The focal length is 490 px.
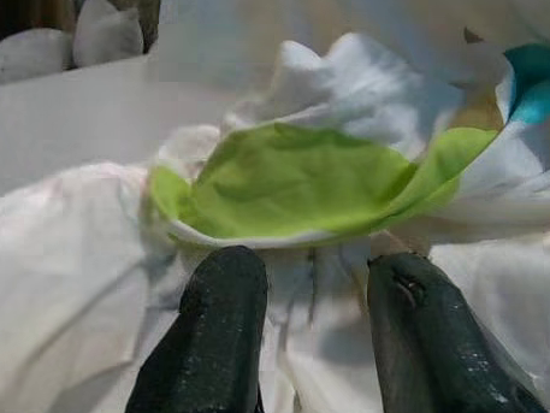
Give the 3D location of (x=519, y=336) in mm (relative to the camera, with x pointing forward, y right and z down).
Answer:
(160, 83, 44)

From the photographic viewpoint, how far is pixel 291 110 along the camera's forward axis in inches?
8.82

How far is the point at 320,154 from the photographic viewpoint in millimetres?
226

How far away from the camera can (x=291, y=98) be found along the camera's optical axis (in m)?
0.220

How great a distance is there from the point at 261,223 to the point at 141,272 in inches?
3.45

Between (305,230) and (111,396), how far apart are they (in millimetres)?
127

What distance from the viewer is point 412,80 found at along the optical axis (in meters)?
0.224

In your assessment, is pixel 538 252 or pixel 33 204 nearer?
pixel 538 252

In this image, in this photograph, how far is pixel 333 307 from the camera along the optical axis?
253 mm

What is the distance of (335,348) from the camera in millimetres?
234

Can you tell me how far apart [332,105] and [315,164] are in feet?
0.092

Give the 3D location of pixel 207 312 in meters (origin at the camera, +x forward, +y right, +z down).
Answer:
(0.071, -0.010, 0.016)

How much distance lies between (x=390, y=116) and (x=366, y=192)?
3.5 centimetres

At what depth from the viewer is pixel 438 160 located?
190 millimetres

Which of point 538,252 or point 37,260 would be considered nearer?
point 538,252

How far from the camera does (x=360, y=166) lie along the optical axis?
221 millimetres

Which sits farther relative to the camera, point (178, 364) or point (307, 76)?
point (307, 76)

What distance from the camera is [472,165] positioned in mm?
186

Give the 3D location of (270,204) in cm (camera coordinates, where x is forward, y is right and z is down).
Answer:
(23.8, -0.2, -0.1)

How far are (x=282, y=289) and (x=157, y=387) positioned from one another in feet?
0.668

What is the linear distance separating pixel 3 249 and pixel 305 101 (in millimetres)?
180

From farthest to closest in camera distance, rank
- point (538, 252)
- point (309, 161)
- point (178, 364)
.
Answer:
point (309, 161)
point (538, 252)
point (178, 364)

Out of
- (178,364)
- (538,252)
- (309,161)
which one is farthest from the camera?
(309,161)
